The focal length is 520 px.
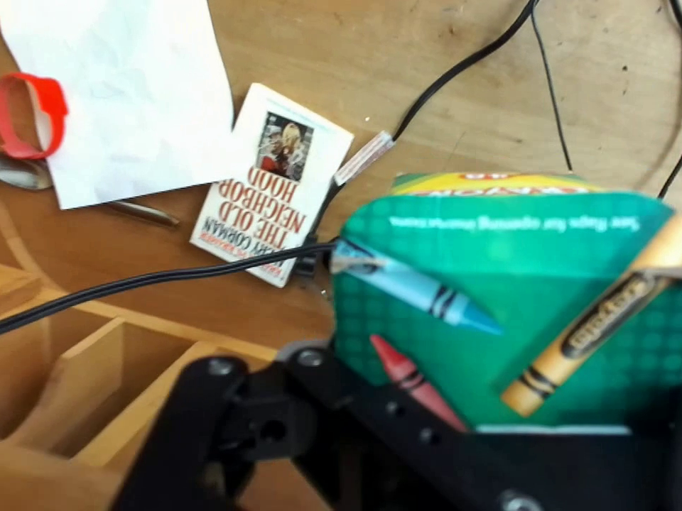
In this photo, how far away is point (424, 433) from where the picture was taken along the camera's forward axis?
0.085 m

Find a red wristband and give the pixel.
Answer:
(53, 107)

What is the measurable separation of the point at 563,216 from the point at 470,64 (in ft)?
1.334

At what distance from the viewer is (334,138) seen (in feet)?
1.630

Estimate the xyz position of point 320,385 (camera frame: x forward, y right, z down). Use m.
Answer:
(0.111, -0.004, 0.027)

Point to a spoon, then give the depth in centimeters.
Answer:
(16,171), 58.1 centimeters

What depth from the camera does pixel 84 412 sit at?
16.65 inches

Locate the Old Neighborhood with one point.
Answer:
(274, 188)

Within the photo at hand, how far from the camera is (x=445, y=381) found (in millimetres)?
108

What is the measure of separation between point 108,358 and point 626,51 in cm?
50.3

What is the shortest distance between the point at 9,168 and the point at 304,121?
1.062 feet

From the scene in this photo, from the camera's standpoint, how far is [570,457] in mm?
86

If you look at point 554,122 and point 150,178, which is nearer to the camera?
point 554,122

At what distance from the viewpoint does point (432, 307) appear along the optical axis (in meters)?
0.105

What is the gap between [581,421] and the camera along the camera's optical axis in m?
0.105

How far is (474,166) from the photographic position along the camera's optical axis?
1.611 ft

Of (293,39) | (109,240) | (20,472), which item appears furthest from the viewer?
(109,240)

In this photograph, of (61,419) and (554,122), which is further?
(554,122)

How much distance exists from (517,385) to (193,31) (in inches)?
19.52

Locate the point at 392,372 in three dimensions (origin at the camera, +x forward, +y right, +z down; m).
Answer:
(0.109, 0.011, 0.025)
